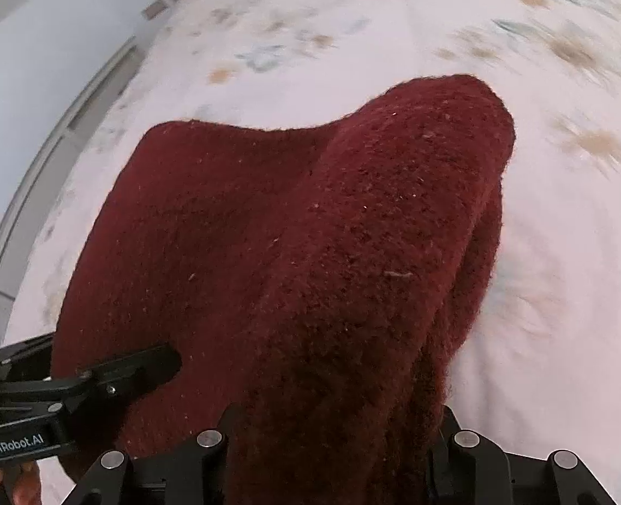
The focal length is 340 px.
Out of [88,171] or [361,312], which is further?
[88,171]

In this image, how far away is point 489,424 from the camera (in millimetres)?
163

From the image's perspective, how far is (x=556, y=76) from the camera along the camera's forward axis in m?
0.247

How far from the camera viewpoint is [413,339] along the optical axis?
0.237 feet

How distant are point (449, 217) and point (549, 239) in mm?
168

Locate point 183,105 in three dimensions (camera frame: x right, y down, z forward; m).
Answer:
(-0.250, -0.289, 0.582)

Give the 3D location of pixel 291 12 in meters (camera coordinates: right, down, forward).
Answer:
(-0.057, -0.546, 0.625)

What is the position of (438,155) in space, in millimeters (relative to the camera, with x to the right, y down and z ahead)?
(37, -29, 92)

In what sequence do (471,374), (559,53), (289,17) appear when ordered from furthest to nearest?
(289,17) → (559,53) → (471,374)

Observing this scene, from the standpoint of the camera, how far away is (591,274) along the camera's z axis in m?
0.167

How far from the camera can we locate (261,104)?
0.433 meters

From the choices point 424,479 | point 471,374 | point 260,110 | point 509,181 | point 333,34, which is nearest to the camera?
point 424,479

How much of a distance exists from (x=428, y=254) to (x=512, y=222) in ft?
0.574

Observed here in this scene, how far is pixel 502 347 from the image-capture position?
18.0 cm

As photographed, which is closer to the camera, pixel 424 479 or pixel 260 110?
pixel 424 479

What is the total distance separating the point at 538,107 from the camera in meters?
0.241

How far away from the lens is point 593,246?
17.3 cm

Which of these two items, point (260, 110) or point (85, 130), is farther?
point (85, 130)

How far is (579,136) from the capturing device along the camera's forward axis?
0.209 metres

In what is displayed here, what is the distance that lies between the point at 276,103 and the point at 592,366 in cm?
43.9

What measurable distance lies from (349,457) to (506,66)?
1.273 feet

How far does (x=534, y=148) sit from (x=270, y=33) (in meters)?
0.590

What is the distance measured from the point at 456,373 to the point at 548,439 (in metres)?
0.076
